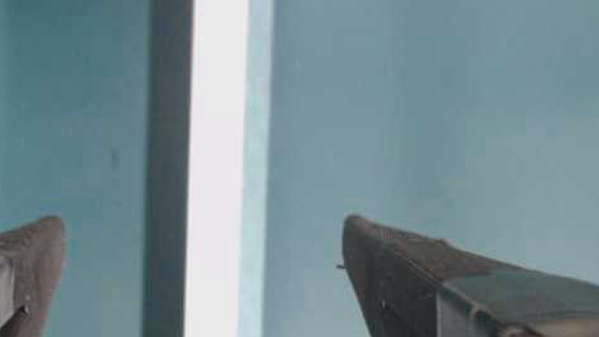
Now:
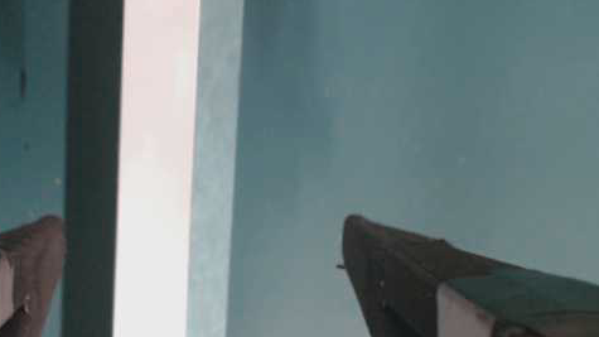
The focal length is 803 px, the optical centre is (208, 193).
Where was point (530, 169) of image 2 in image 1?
[483, 208]
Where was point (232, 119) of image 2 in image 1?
[262, 176]
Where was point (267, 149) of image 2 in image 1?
[289, 197]
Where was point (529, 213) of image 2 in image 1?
[484, 241]
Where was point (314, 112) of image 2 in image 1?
[322, 170]
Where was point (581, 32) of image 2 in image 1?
[516, 107]
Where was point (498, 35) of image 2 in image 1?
[455, 111]
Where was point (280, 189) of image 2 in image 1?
[298, 226]
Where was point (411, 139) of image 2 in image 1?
[394, 188]
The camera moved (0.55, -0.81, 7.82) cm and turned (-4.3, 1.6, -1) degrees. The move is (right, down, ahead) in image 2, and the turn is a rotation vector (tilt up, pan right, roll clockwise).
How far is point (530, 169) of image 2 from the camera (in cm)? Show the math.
In image 1: (483, 208)
Lens distortion: small
Corrected for the turn = (483, 208) rotated by (4.3, -1.6, 1) degrees = (459, 152)
Disparity in x = 459 - 530 = -71 px
Pixels from centre = 459 - 208 = 251 px
Depth = (focal length * move right - pixels from centre * move ahead) / disparity = (803 * 0.55 - 251 * 7.82) / (-71) = (441.65 - 1962.82) / (-71) = -1521.17 / (-71) = 21.4 cm
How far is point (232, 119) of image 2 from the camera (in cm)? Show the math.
In image 1: (262, 176)
Lens distortion: small
Corrected for the turn = (262, 176) rotated by (4.3, -1.6, 1) degrees = (241, 116)
Disparity in x = 241 - 232 = 9 px, too small to triangulate
Estimated depth: about 20.7 cm
